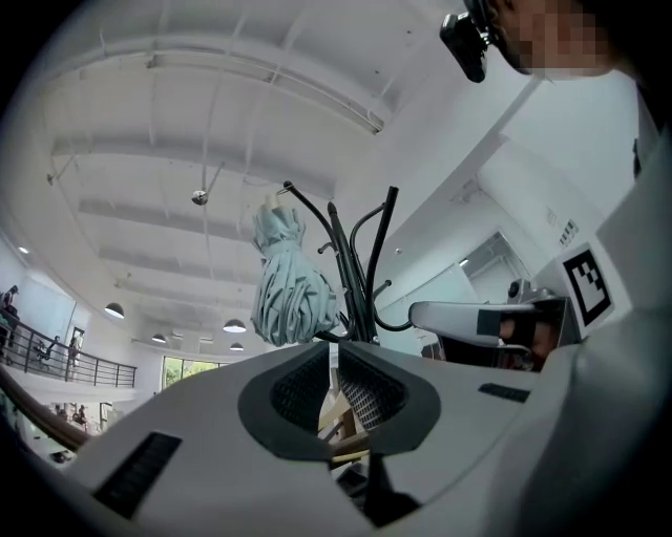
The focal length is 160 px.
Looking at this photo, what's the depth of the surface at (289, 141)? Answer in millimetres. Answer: 1648 mm
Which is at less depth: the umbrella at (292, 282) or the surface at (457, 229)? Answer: the umbrella at (292, 282)
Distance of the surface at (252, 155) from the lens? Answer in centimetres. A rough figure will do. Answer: 170 cm
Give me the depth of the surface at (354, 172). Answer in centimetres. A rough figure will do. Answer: 198 cm
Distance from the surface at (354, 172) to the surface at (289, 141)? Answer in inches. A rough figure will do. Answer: 37 in
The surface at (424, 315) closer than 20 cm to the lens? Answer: yes
